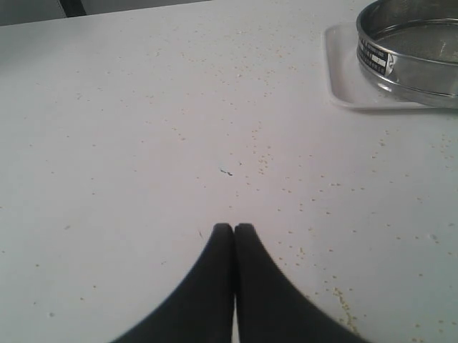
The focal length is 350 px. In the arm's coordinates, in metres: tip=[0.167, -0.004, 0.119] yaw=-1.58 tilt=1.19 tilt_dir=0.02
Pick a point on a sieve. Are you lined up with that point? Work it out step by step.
Sieve: pixel (408, 68)
Spot straight below the gripper: below the image
Gap right in the image: about 0.166 m
Gap up in the image: about 0.242 m
Image right, in the arm's axes = (cos(yaw), sin(yaw)) = (cos(-1.58), sin(-1.58)) = (-0.009, -1.000)
Image up, in the arm's axes = (-sin(yaw), cos(yaw)) = (1.000, -0.009)
Move = gap right * image right + gap up * image up = 0.166 * (-0.009, -1.000) + 0.242 * (1.000, -0.009) = (0.241, -0.168) m
Goal = tip + move = (0.167, -0.004) + (0.241, -0.168) = (0.408, -0.172) m
Distance to move = sqrt(0.241^2 + (-0.168)^2) = 0.294 m
Lined up (within 0.02 m)? 0.294 >= 0.02, so no
